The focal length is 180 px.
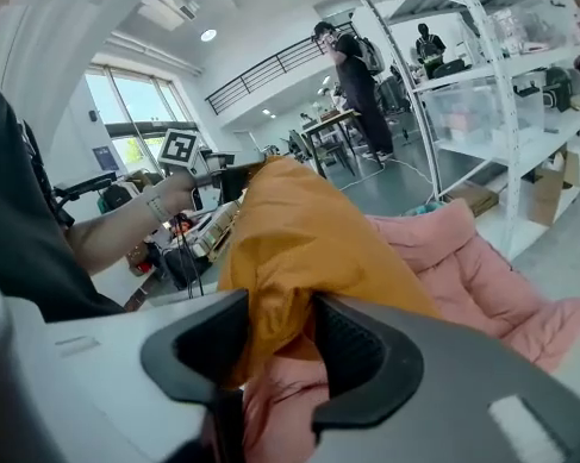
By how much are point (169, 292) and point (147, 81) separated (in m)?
5.337

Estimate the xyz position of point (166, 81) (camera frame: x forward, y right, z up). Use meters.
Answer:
(3.555, -3.740, 4.384)

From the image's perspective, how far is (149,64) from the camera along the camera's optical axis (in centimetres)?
263.2

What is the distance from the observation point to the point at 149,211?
0.264 m

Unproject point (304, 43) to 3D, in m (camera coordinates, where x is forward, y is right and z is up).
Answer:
(3.802, 0.526, 5.793)

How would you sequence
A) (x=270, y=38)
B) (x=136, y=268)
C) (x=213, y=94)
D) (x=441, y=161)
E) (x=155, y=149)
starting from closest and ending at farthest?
(x=441, y=161), (x=136, y=268), (x=155, y=149), (x=270, y=38), (x=213, y=94)

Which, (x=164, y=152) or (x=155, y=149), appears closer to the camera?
(x=164, y=152)

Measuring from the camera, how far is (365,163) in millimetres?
2210

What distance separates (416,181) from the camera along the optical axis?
52.07 inches

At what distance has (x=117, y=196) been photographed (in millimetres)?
1589

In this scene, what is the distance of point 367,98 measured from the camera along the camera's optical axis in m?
1.544

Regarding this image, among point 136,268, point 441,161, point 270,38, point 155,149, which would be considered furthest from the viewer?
point 270,38

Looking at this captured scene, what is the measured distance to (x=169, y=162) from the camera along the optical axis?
25.1cm

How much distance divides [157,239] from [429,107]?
111.92 inches

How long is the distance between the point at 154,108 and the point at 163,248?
392.3cm

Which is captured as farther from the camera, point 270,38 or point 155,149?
point 270,38

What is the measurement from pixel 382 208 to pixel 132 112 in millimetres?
4972

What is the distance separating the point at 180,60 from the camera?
3.282m

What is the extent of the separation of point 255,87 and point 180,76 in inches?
96.18

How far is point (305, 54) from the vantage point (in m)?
4.026

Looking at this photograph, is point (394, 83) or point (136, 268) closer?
point (136, 268)

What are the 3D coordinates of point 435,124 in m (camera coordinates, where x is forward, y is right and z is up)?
(0.803, 0.896, 0.612)

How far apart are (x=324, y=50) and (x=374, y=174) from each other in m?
5.472
